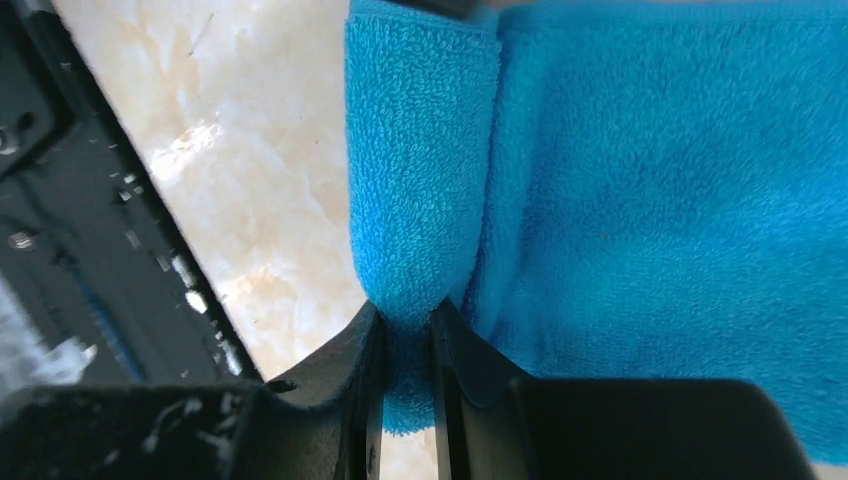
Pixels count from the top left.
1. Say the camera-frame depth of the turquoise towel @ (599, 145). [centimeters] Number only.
12.3
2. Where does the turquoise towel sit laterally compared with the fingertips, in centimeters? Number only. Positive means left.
-5.4
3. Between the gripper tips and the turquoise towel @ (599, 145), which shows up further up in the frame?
the turquoise towel @ (599, 145)
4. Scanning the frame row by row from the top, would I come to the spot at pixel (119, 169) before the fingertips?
yes
